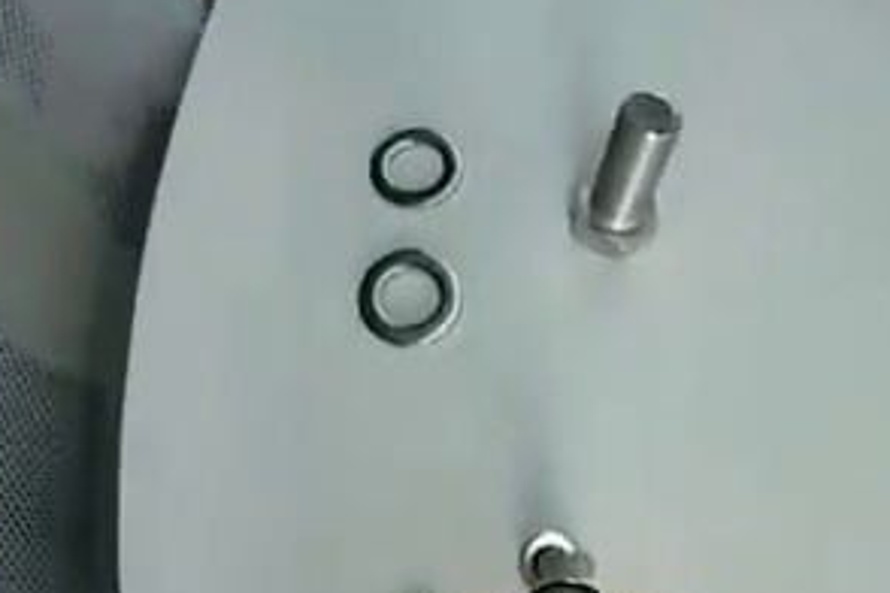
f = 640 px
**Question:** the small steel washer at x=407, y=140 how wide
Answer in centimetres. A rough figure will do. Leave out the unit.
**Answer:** 3

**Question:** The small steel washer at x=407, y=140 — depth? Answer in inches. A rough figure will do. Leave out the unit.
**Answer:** 10

